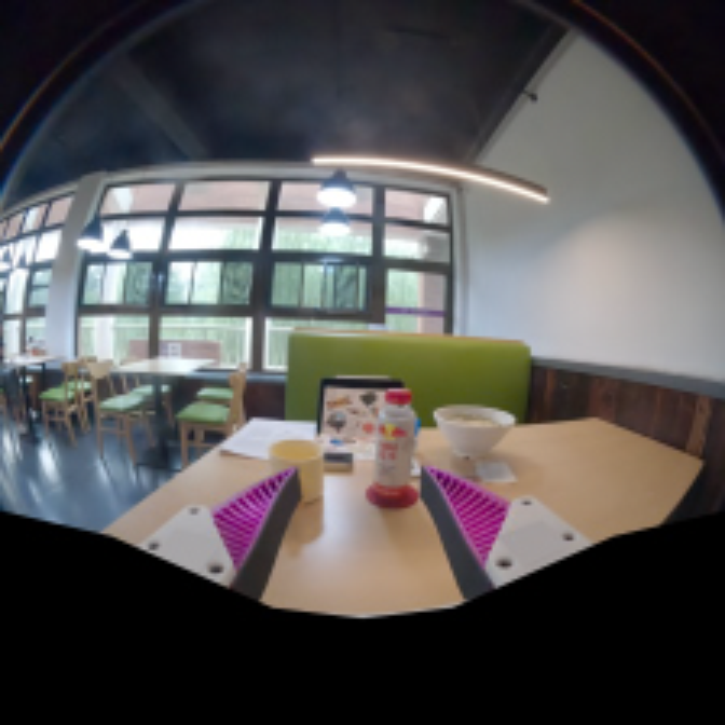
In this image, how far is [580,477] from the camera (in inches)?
16.62

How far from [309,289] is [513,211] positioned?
90.23 inches

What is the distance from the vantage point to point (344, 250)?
313.8cm

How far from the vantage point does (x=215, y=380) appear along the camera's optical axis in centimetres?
263.7

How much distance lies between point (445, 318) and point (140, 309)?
3768 mm

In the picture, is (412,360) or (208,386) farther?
(208,386)

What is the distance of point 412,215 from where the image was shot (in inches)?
124.49

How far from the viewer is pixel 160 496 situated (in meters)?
0.320

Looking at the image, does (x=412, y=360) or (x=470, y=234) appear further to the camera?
(x=470, y=234)

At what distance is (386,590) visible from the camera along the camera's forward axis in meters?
0.220

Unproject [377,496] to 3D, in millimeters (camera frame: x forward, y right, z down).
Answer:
(419, 21, 219)

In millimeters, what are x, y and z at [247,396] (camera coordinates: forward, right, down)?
(2764, -1217, 371)

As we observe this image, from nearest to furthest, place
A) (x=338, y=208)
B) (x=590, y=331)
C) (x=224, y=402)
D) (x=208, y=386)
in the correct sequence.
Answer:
(x=590, y=331) < (x=224, y=402) < (x=338, y=208) < (x=208, y=386)

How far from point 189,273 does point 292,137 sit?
1.951m

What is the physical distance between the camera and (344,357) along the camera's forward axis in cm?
136.9

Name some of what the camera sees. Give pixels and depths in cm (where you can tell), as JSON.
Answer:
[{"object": "light wooden table", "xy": [357, 551], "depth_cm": 29.0}, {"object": "yellow cup", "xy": [296, 461]}, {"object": "clear bottle", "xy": [393, 451]}, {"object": "white bowl", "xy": [474, 428], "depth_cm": 53.9}]

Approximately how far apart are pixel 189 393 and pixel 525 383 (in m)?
3.059

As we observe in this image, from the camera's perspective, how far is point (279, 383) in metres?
2.790
